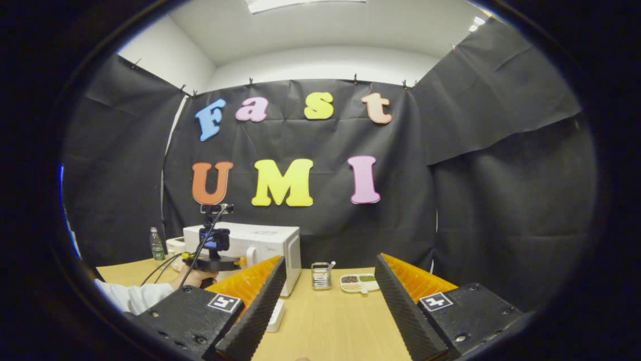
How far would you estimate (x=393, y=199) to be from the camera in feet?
3.14

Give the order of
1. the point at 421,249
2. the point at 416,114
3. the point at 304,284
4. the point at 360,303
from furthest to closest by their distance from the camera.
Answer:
the point at 416,114 → the point at 421,249 → the point at 304,284 → the point at 360,303

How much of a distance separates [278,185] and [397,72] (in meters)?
1.64

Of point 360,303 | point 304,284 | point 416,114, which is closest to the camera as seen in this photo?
point 360,303

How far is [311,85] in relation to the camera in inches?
45.22

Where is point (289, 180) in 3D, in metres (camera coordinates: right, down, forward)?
(-0.176, -0.002, 1.018)

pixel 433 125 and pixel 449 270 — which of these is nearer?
pixel 449 270

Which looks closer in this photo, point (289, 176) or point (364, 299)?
point (364, 299)

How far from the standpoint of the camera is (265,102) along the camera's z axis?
3.661 feet

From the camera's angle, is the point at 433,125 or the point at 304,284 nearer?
the point at 304,284

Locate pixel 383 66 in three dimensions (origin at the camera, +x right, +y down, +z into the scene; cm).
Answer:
(62.5, -131.7, 137.6)

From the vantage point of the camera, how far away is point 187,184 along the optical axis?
3.002 ft

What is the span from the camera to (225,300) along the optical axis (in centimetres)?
6.1

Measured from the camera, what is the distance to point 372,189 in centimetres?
97.2

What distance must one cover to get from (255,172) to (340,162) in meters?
0.52

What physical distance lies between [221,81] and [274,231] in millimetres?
1814

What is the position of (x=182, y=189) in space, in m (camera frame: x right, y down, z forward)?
(-0.891, 0.052, 0.899)

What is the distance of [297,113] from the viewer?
43.36 inches

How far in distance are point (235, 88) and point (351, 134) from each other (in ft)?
3.27

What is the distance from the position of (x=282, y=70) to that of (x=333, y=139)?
3.524 feet

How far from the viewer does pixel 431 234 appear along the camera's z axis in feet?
2.88

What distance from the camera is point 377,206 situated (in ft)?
3.13

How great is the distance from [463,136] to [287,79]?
53.14 inches
